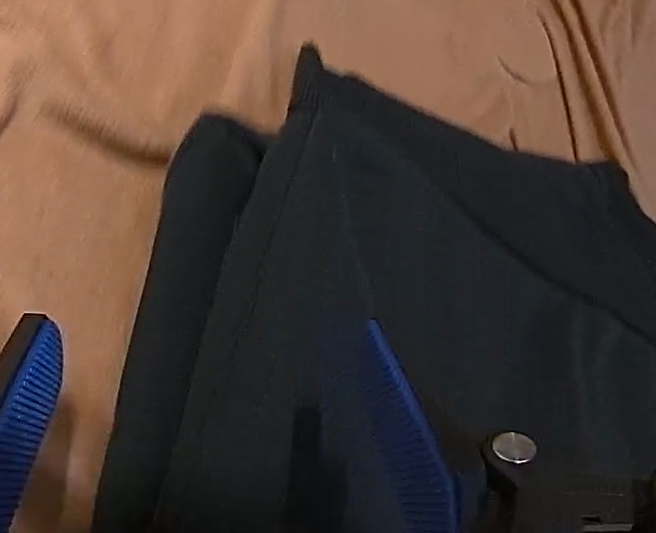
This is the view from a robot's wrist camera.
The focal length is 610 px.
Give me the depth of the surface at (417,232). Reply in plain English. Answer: Somewhere near 22.5 centimetres.
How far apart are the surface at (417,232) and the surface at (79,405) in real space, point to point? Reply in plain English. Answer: It comes to 13.2 centimetres.
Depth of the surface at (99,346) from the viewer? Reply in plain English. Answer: 16.2 centimetres from the camera.
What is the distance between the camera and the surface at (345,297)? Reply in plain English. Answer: Maybe 20.3 centimetres.
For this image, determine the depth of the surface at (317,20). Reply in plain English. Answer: Estimated at 24.7 centimetres.
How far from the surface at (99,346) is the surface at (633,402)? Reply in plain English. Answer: Approximately 25.1 centimetres.
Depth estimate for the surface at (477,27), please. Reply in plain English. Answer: Around 30.8 centimetres.
